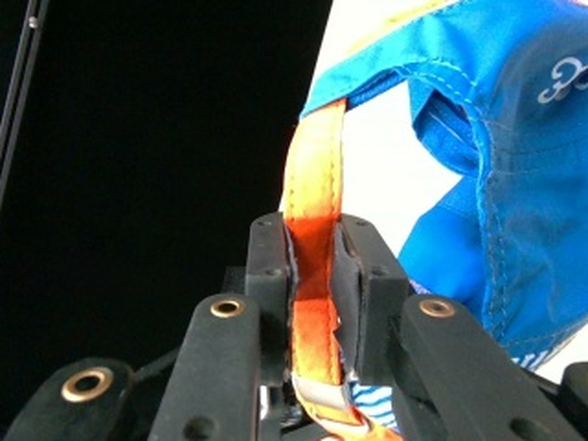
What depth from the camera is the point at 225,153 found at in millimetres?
1212

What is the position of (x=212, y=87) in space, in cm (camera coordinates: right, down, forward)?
(-24.0, -38.9, 115.2)

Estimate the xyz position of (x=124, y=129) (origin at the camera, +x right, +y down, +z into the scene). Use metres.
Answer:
(-0.459, -0.245, 1.051)

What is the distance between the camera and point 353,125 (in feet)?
1.60

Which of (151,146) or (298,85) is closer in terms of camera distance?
(151,146)

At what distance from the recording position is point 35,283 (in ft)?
3.32

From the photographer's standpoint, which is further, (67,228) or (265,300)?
(67,228)

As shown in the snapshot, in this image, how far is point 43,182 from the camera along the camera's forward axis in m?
0.97

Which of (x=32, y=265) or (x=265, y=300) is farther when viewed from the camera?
(x=32, y=265)

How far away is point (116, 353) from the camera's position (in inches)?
46.36

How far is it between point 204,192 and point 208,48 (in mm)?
413

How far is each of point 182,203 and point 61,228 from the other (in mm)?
331

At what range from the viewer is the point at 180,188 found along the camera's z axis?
1.16 m

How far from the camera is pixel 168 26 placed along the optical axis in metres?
1.06

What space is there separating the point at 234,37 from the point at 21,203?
73.5 cm

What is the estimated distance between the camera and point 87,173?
102.4 cm

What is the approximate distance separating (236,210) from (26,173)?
0.58 m

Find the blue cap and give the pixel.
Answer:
(528,173)
